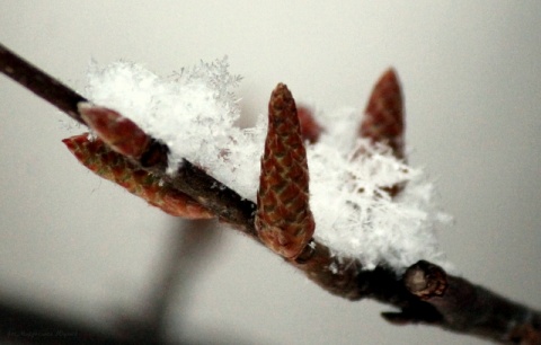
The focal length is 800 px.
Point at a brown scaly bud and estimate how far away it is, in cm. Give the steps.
Location: (283, 180)
Edges: (281, 83), (285, 257)
Apparent size = √((285 - 281)² + (257 - 83)²) = 174 px
True size ≈ 1.2 cm
Depth = focal length × true size / apparent size = 800 × 1.2 / 174 = 5.5 cm
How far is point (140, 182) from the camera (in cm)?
5.7
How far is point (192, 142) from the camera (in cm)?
5.8
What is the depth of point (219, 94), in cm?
6.1
